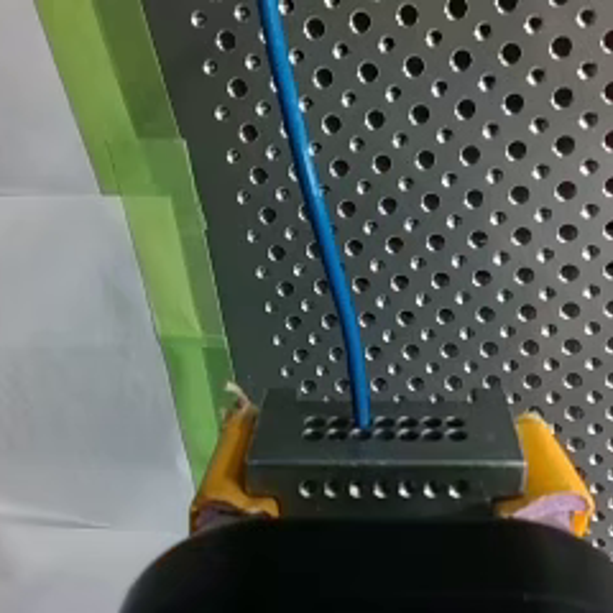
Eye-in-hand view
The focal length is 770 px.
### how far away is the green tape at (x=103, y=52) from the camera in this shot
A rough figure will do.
~35 cm

